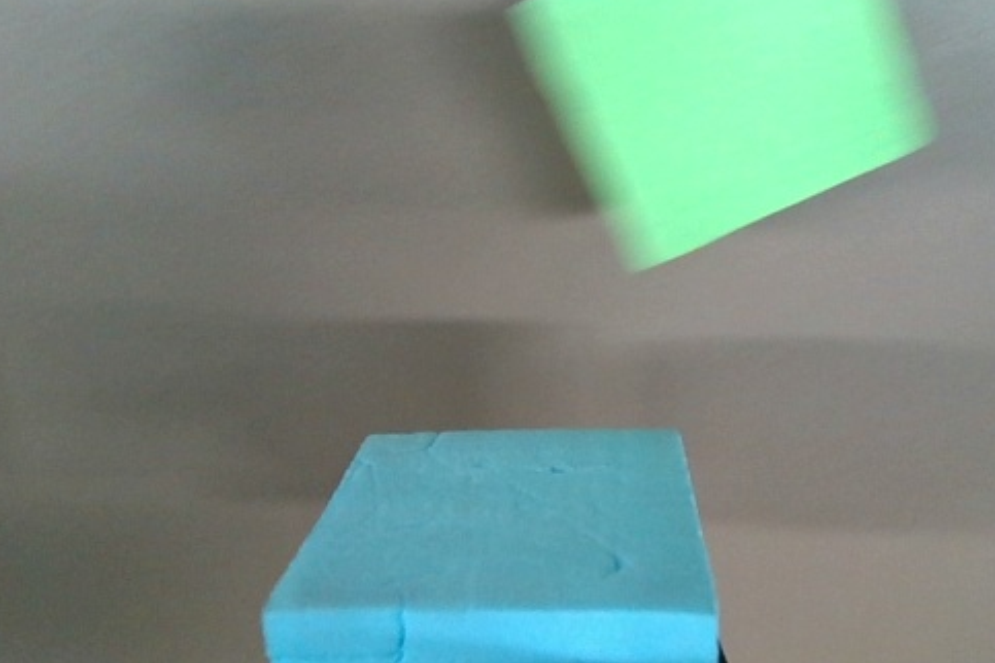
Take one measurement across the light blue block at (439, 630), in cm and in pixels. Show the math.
True span ≈ 6.1 cm
Endpoints: (264, 630), (715, 630)
Span in the image = 715 - 264 = 451 px
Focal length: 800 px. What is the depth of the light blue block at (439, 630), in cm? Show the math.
Depth = focal length × true span / span in the image = 800 × 6.1 / 451 = 10.8 cm
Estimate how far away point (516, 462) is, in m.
0.15
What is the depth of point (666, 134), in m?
0.16
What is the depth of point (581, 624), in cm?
10.6
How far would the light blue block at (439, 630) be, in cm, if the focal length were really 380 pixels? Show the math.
Depth = focal length × true span / span in the image = 380 × 6.1 / 451 = 5.1 cm
